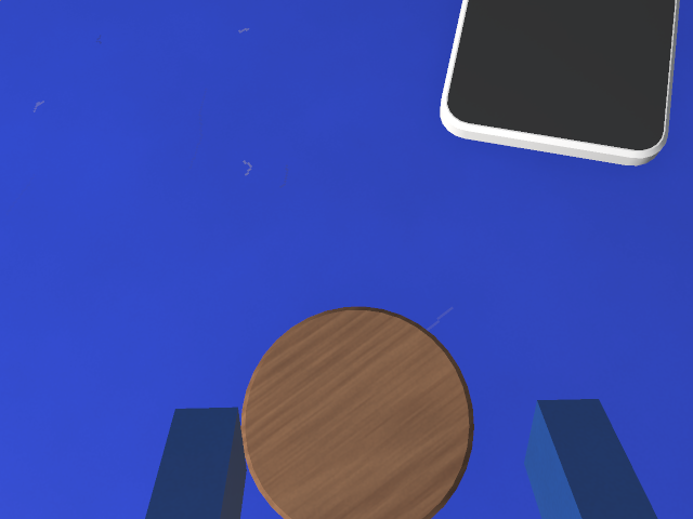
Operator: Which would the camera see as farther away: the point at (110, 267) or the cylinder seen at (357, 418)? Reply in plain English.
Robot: The point at (110, 267) sits farther back.
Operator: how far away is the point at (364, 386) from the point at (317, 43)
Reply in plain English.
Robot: About 136 mm.
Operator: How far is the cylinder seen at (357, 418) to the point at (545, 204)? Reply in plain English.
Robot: Somewhere around 99 mm.
